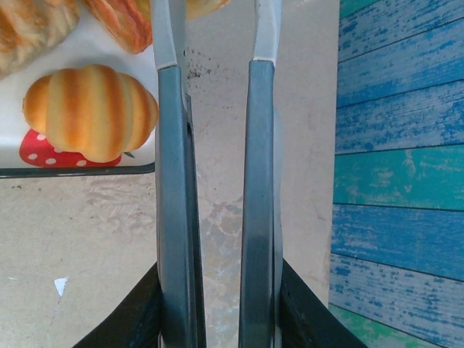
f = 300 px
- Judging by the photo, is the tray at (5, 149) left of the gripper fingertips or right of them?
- left
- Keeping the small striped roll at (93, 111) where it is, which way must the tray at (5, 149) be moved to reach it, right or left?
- right
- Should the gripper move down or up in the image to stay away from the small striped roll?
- down
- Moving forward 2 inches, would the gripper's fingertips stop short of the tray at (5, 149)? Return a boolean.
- true
